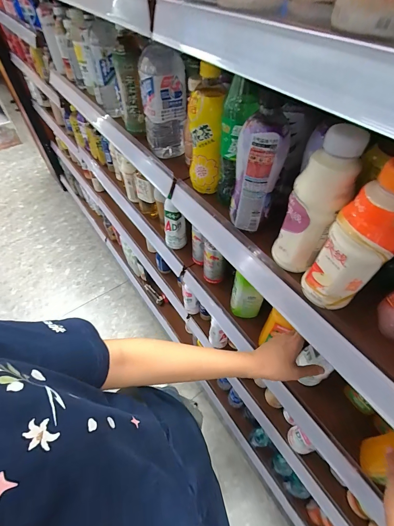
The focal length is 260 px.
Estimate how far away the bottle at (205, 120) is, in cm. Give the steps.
Endpoints: (209, 63), (199, 193)
Actual size ≈ 22.1 cm
Size in pixels = √((209 − 199)² + (193 − 63)²) = 130 px
Depth = focal length × actual size / size in pixels = 260 × 22.1 / 130 = 44.2 cm
